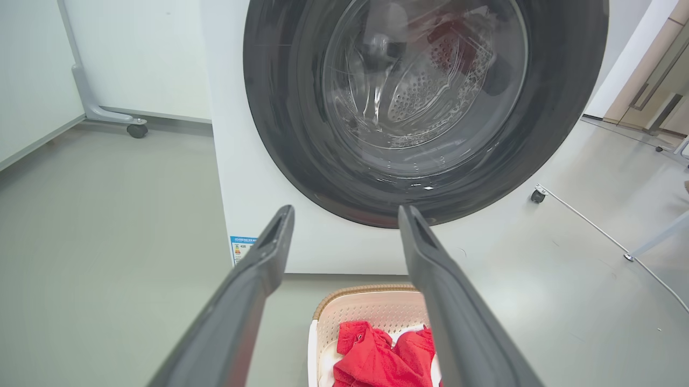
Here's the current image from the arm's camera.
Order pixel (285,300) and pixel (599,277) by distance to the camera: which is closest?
Pixel (285,300).
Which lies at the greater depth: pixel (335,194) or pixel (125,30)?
Pixel (125,30).
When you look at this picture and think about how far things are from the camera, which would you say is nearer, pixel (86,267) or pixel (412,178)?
Pixel (412,178).
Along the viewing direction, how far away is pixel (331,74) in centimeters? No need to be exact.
Approximately 37cm.
